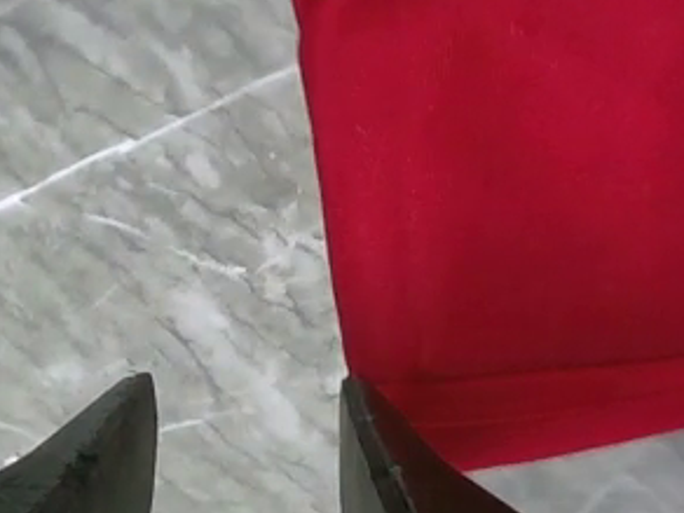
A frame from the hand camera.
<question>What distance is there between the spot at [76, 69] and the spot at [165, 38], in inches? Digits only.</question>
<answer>1.1</answer>
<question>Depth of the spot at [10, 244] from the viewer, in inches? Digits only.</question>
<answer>9.8</answer>
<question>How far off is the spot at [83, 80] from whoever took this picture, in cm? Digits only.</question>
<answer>21.9</answer>
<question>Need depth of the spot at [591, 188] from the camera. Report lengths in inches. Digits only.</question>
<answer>6.9</answer>
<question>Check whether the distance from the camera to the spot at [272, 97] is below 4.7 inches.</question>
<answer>No.</answer>
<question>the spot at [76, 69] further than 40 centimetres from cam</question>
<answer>No.</answer>
